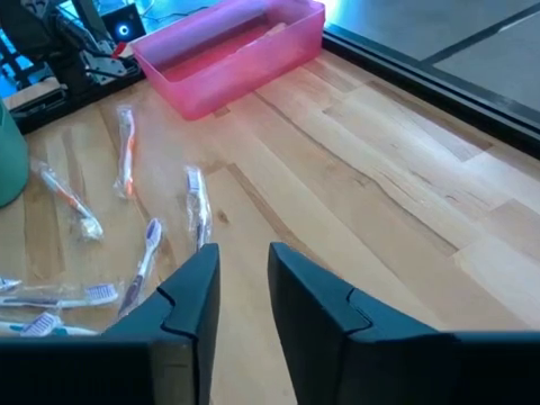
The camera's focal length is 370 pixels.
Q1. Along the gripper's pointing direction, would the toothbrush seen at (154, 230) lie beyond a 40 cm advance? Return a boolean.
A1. False

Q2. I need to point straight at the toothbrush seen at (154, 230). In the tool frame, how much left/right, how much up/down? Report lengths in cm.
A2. left 7.6, down 11.0

